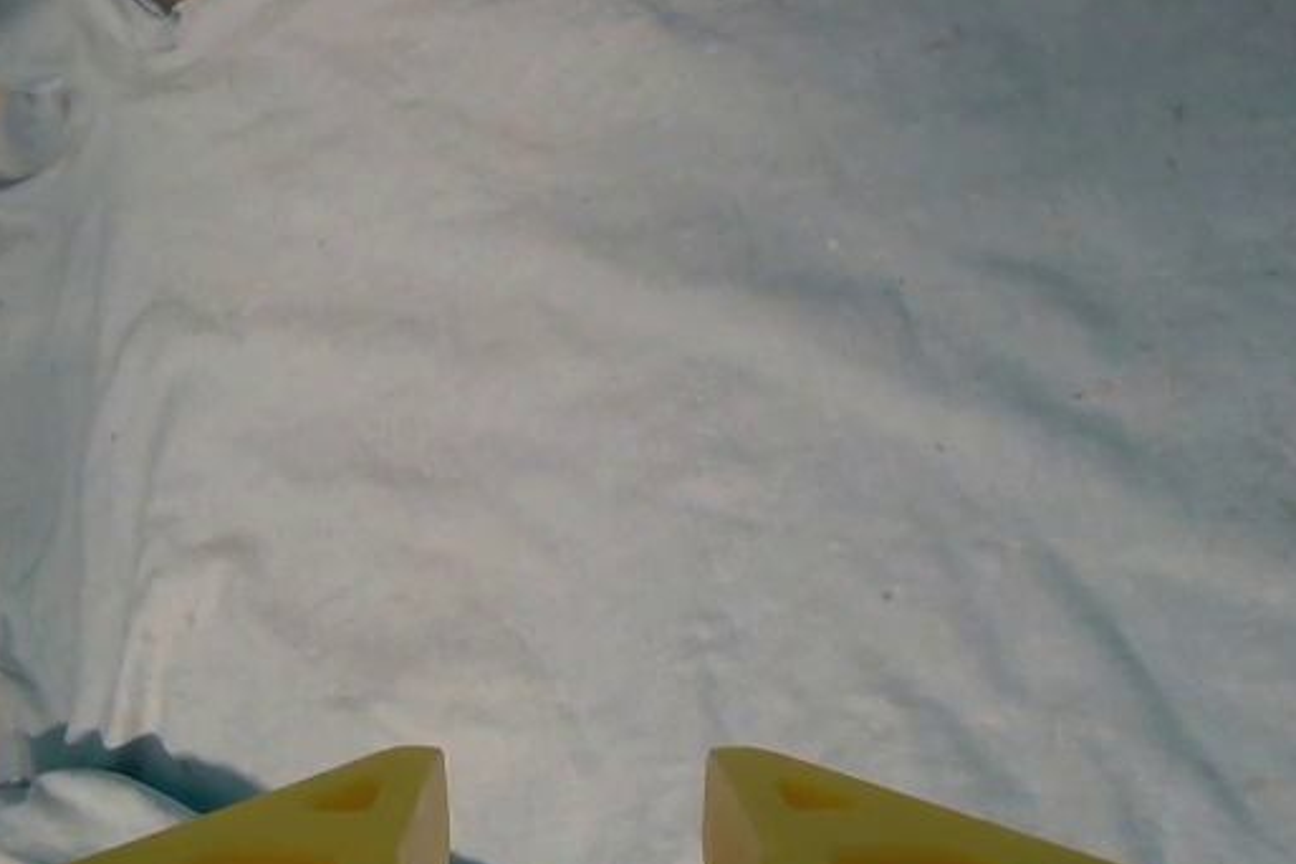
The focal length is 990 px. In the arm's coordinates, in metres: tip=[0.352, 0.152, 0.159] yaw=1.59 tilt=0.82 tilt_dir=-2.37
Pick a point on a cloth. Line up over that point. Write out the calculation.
Cloth: pixel (683, 284)
Spot straight below the gripper: (980, 646)
Error right in the picture ≈ -0.068 m
Error up in the picture ≈ 0.089 m
Picture right, in the arm's axes = (cos(yaw), sin(yaw)) = (cos(1.59), sin(1.59)) = (-0.019, 1.000)
Picture up, in the arm's axes = (-sin(yaw), cos(yaw)) = (-1.000, -0.019)
Move = error right · picture right + error up · picture up = -0.068 · (-0.019, 1.000) + 0.089 · (-1.000, -0.019) = (-0.088, -0.070) m
New position = tip + move = (0.352, 0.152) + (-0.088, -0.070) = (0.264, 0.082) m
Distance to move = √((-0.088)² + (-0.070)²) = 0.112 m
Lined up before moving (within 0.02 m)? 0.112 ≥ 0.02, so no
